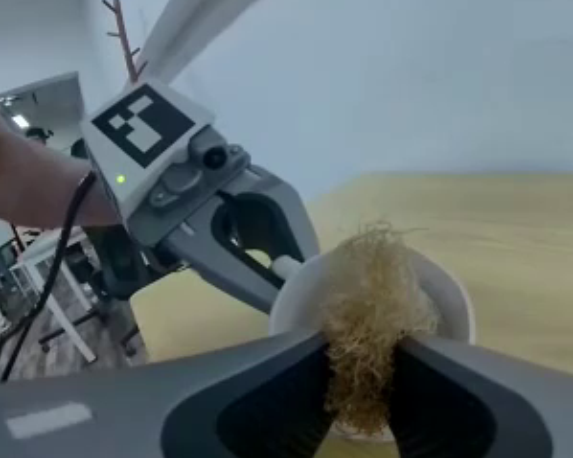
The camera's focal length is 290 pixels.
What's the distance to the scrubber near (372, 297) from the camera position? About 91 mm.
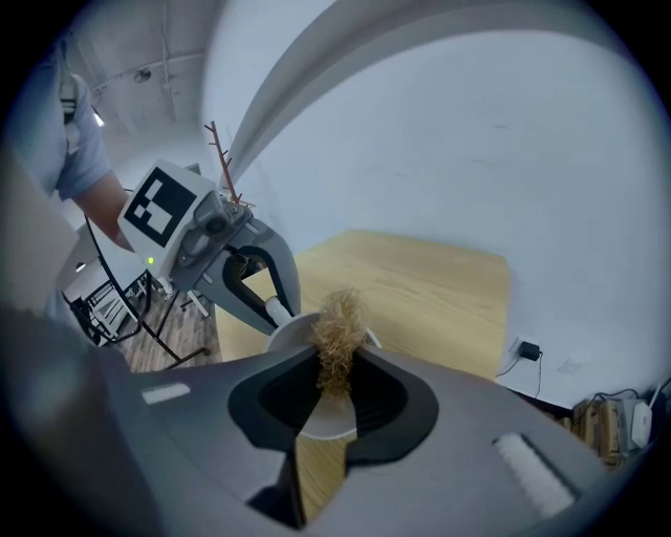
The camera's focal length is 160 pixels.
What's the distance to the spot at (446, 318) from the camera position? About 221 mm.
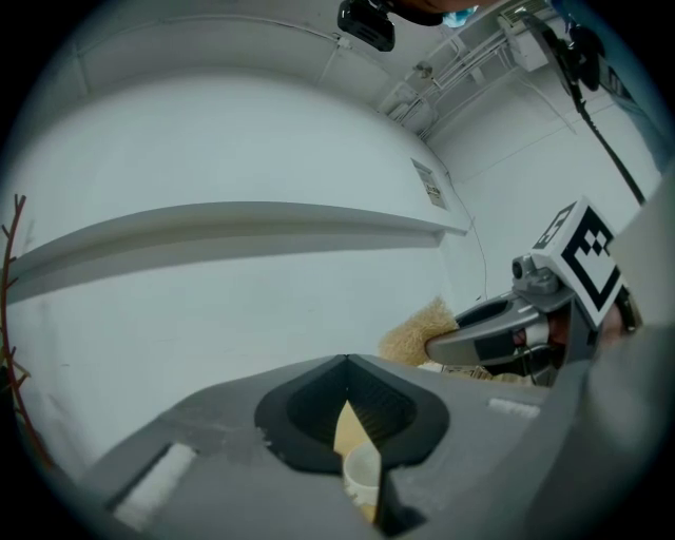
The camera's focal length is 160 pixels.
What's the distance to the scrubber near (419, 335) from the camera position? About 144 mm.
